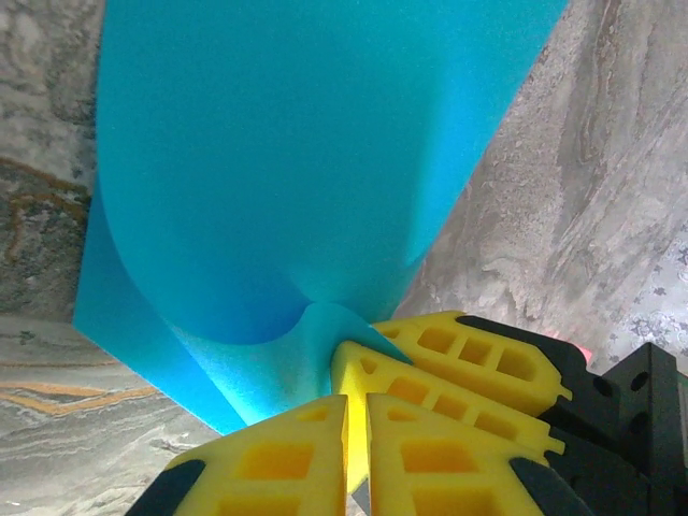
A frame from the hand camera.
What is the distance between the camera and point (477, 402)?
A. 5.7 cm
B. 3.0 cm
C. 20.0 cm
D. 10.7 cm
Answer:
D
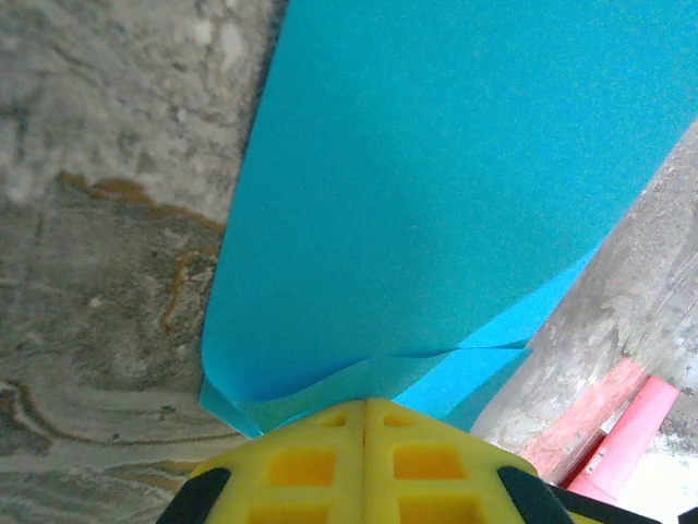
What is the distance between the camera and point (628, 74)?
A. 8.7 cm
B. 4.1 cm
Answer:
A
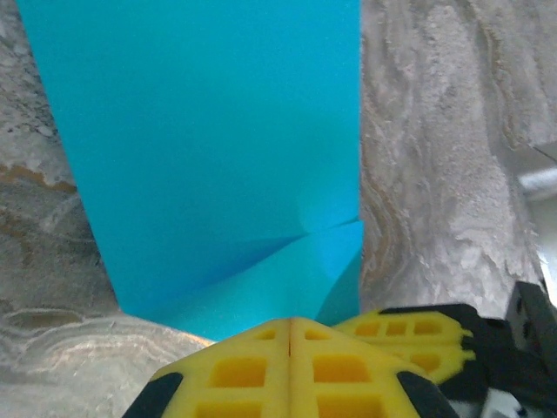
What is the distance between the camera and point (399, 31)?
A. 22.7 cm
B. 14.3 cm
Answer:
B
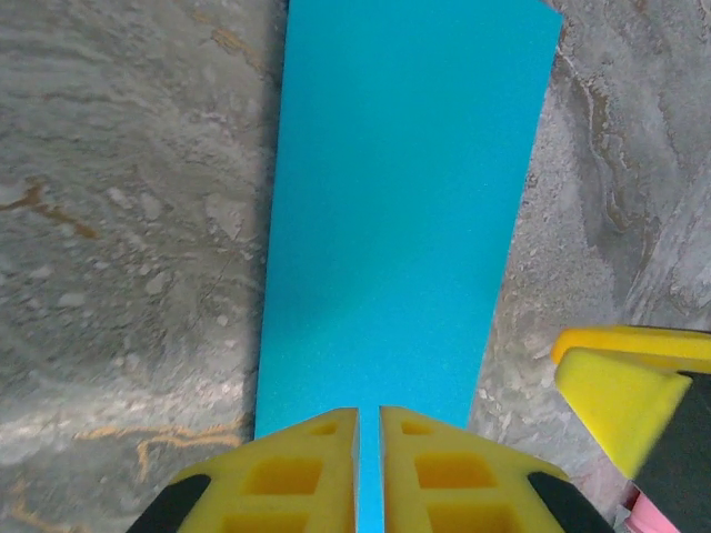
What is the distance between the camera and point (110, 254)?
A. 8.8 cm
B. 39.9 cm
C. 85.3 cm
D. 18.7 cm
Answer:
A
